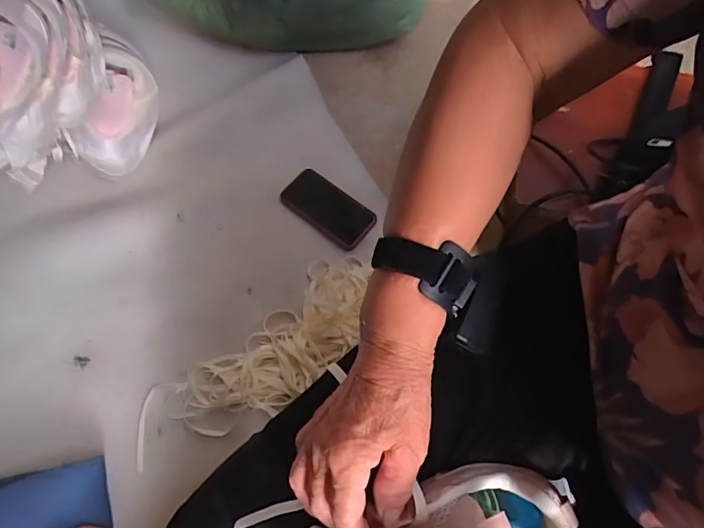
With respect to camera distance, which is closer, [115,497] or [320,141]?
[115,497]

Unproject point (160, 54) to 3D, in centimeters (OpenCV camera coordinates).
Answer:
(-40.7, -44.6, 99.6)

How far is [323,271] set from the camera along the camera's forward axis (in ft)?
2.49

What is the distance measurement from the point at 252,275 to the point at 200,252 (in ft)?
0.34

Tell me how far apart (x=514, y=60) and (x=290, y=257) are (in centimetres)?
59.7

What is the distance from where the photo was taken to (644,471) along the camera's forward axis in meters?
0.28

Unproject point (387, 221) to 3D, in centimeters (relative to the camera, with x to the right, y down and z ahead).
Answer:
(2.3, -2.7, 29.9)

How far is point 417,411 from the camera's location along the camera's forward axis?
277mm

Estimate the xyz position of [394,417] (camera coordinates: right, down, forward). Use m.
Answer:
(0.024, 0.089, 0.270)

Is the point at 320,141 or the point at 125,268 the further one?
the point at 320,141

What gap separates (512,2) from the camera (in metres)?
0.26

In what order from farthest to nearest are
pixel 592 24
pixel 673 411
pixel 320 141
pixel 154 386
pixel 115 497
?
pixel 320 141 > pixel 154 386 > pixel 115 497 > pixel 673 411 > pixel 592 24

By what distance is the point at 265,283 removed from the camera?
795mm

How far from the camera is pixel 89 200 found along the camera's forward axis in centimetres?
82.9

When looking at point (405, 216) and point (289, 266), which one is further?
point (289, 266)

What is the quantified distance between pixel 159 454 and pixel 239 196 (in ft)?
1.46

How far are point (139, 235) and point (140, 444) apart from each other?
1.136ft

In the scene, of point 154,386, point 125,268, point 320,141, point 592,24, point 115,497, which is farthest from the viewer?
point 320,141

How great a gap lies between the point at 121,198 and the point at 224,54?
38.2 cm

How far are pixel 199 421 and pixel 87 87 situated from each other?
54.3 cm

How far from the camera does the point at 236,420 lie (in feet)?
2.25

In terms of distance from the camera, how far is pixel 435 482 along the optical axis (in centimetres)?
32.8

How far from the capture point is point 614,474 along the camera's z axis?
0.29m
